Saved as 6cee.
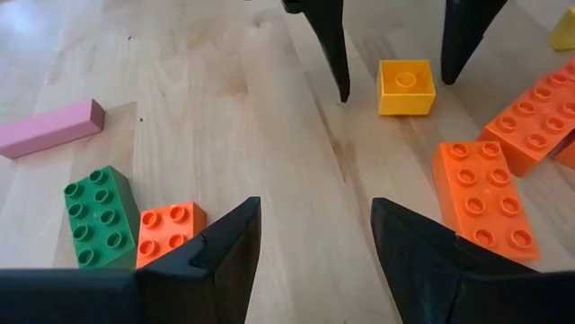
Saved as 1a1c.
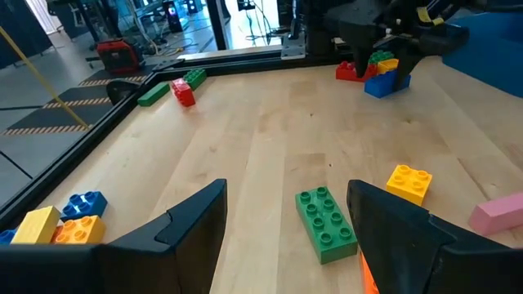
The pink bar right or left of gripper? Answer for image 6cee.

left

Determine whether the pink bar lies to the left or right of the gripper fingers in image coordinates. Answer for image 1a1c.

right

